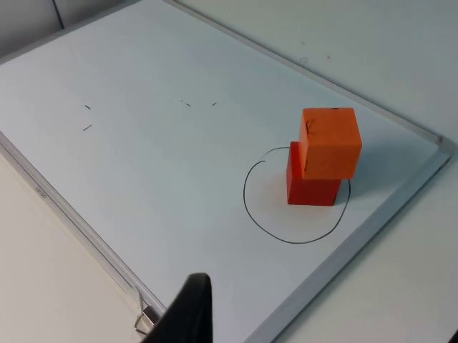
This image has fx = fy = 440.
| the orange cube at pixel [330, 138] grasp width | 0.061 meters. |
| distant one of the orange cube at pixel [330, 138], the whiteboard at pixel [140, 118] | The whiteboard. |
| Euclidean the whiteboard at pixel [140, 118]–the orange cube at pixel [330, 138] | 0.282 meters. |
